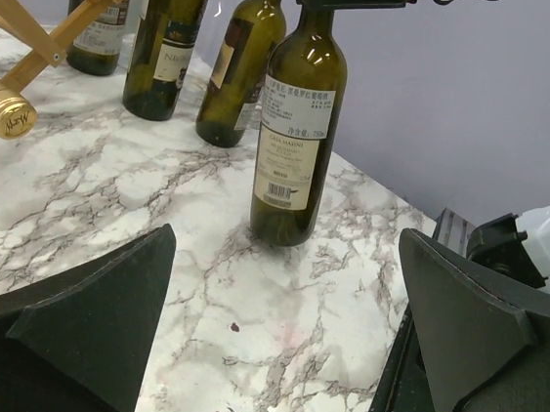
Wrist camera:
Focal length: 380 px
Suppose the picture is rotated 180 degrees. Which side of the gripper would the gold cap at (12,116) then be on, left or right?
right
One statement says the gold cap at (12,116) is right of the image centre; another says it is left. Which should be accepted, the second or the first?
the second
